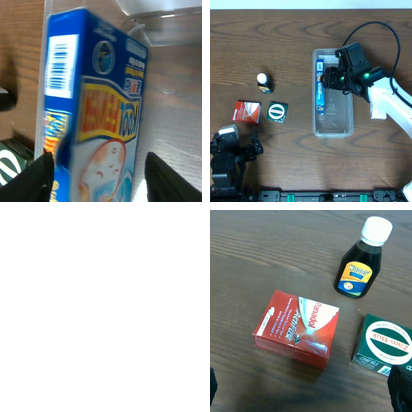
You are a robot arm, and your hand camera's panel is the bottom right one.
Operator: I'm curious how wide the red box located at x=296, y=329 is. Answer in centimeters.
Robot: 8.3
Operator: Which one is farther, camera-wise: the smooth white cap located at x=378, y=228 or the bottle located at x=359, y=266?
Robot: bottle
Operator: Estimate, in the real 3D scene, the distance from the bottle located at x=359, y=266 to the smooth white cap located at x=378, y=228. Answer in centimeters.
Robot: 4.9
